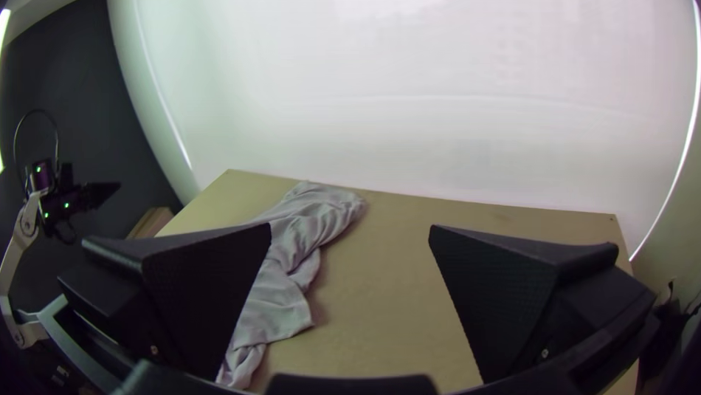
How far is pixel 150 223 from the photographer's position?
1192mm

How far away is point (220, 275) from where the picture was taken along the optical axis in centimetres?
7.0

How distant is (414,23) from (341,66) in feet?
0.59

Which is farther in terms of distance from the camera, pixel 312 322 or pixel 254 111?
pixel 254 111

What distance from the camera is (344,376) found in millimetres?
299

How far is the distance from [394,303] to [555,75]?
48.4 centimetres

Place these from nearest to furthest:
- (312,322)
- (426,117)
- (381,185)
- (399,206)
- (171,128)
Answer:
1. (312,322)
2. (426,117)
3. (399,206)
4. (381,185)
5. (171,128)

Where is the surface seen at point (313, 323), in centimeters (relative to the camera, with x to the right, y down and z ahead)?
(-5.9, 20.9, 37.8)

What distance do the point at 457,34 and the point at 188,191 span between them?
5.185ft

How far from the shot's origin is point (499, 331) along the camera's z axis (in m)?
0.06

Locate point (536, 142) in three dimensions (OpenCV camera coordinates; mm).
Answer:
(364, -96, 391)

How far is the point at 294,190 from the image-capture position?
0.64m

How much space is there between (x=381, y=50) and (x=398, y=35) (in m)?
0.04

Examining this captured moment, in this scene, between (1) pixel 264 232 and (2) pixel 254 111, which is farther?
(2) pixel 254 111

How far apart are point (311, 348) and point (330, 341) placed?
1.25 inches

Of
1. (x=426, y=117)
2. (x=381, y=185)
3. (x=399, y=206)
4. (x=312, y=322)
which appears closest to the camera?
(x=312, y=322)

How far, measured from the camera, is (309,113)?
58.3 cm

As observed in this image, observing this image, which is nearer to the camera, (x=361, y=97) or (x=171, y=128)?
(x=361, y=97)

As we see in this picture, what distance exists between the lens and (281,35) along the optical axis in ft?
1.55

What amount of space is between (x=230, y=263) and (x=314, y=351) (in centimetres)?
34.2

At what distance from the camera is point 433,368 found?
28.2 centimetres

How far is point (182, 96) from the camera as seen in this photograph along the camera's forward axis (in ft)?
2.58

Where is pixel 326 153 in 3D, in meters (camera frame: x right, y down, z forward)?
(-0.061, -0.113, 0.639)
